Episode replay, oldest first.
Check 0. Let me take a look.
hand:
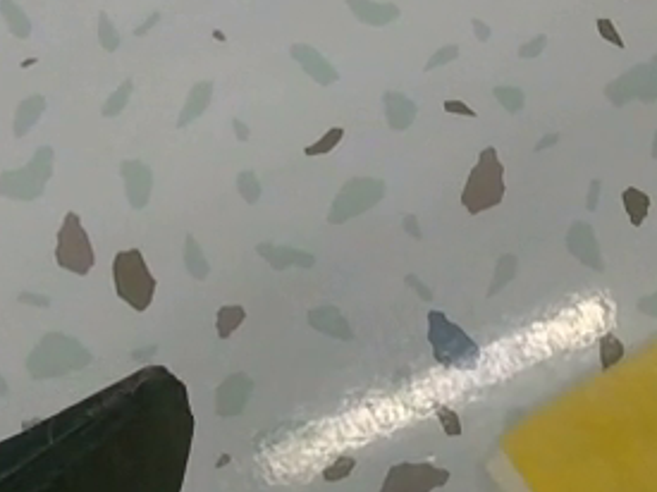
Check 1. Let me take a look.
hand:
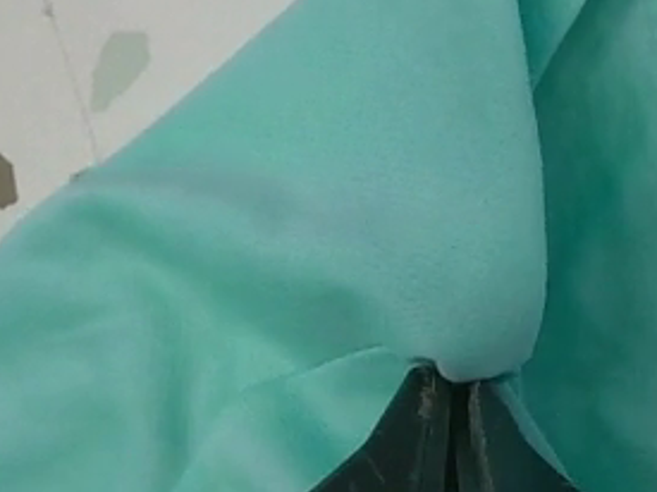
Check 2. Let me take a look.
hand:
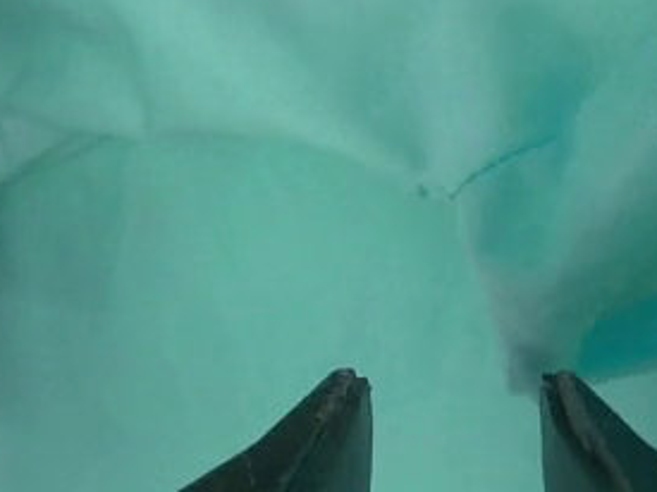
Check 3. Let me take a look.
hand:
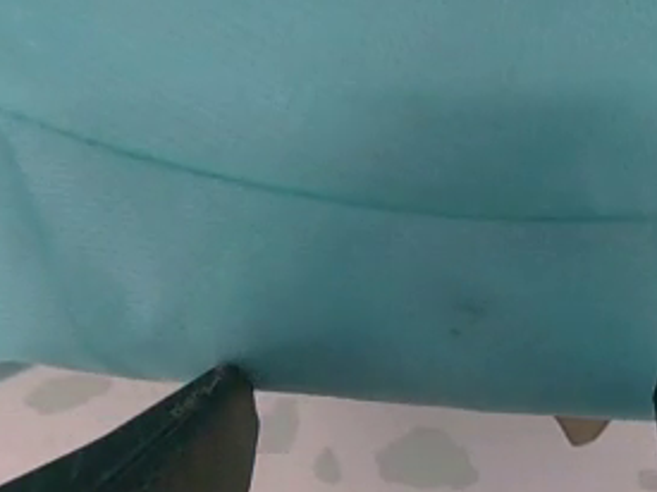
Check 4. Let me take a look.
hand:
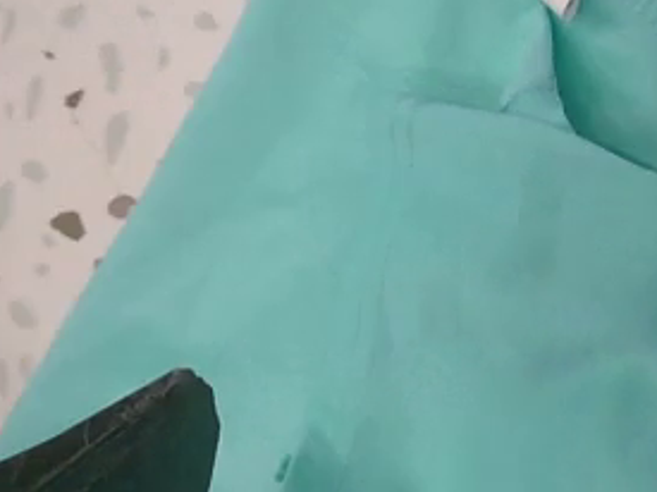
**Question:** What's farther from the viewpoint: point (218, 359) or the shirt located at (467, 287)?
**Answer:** point (218, 359)

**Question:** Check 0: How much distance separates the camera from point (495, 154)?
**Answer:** 30.2cm

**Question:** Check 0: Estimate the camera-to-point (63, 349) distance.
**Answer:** 30.7cm

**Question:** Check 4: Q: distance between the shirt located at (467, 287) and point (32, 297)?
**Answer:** 19.8cm

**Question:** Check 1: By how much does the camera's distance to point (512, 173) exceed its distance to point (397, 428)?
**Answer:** 3.8cm

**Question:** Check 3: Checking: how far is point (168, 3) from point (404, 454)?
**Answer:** 9.4cm

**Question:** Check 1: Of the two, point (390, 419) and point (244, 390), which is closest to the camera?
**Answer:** point (390, 419)

